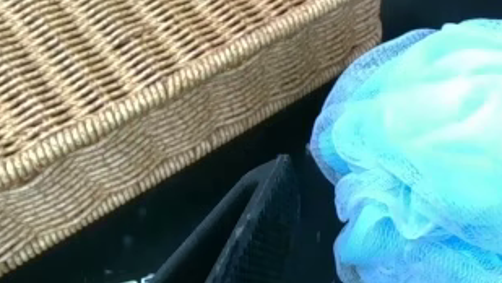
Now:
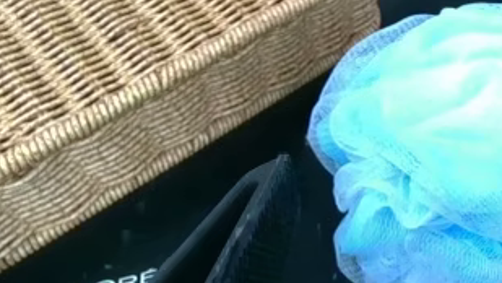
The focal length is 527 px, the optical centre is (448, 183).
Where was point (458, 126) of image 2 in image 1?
[459, 139]
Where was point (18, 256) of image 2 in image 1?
[20, 259]
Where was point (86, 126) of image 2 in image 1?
[93, 132]
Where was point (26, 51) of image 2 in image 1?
[32, 57]
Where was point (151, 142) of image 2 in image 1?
[155, 149]
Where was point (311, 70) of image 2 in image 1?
[312, 81]
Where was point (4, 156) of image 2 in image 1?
[10, 162]
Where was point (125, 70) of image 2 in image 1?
[130, 78]
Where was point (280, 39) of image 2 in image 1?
[283, 51]
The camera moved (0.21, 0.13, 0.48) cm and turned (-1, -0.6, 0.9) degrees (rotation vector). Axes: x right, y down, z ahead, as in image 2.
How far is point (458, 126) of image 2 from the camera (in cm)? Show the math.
Match in image 1: (459, 139)
Lens distortion: small
Without the rotation = (459, 139) rotated by (1, 0.6, -0.9) degrees = (464, 129)
Shift in x = 464 - 458 = 6 px, too small to triangulate
Depth: about 19.9 cm
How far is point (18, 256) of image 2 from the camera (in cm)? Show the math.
Match in image 1: (20, 259)
Lens distortion: too large to triangulate
Depth: about 24.3 cm
